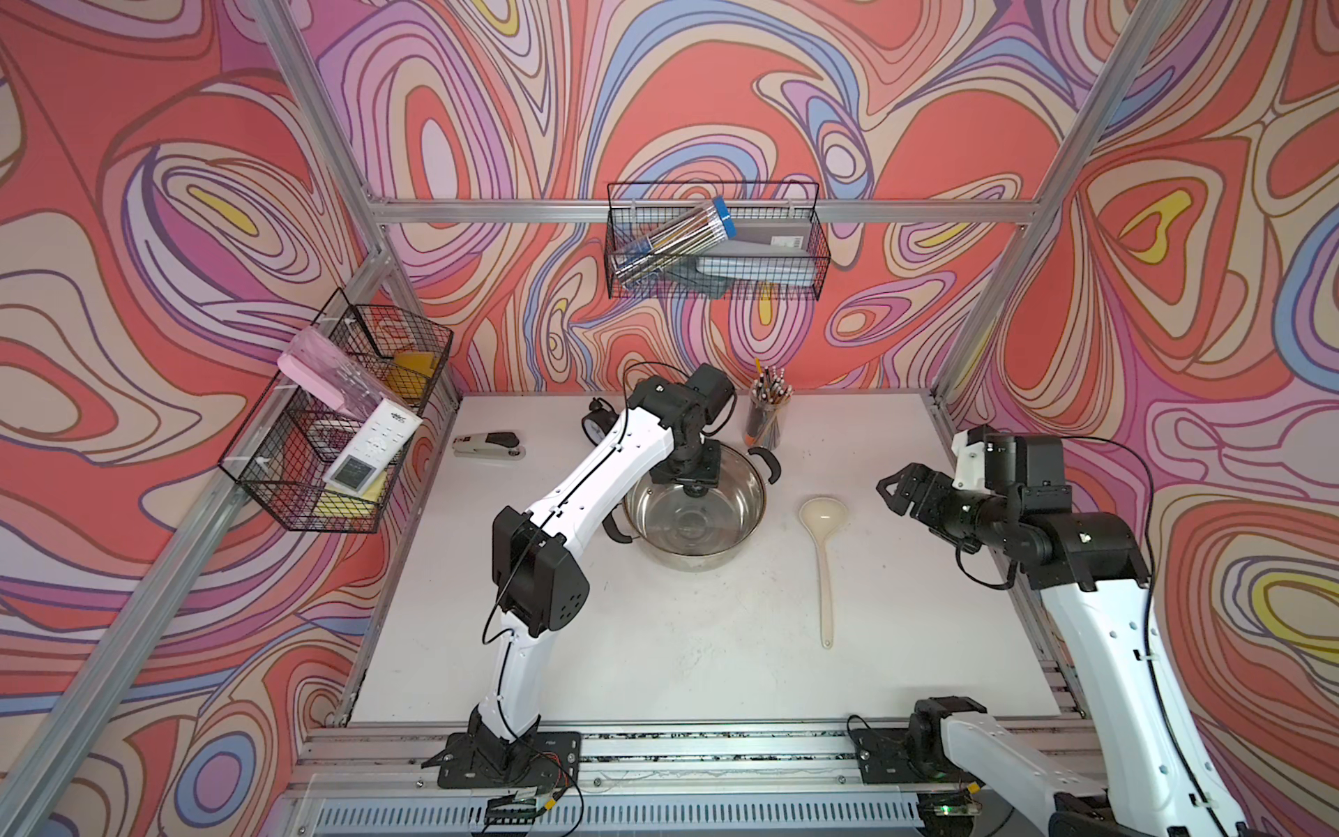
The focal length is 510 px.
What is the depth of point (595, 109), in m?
0.815
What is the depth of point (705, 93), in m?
0.803
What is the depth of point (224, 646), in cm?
63.4
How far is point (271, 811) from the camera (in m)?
0.705
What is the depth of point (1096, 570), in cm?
43.0
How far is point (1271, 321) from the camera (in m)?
0.571
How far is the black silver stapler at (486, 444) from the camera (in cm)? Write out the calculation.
Opposite edges: (451, 444), (520, 444)
True size ≈ 15.5 cm
Apparent size = 520 − 451 = 69 px
Depth = focal length × true size / apparent size = 510 × 15.5 / 69 = 114.6 cm
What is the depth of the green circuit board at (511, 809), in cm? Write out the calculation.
Opposite edges: (485, 809), (537, 809)
True size ≈ 7.5 cm
Apparent size = 537 − 485 = 52 px
Depth = focal length × true size / apparent size = 510 × 7.5 / 52 = 73.6 cm
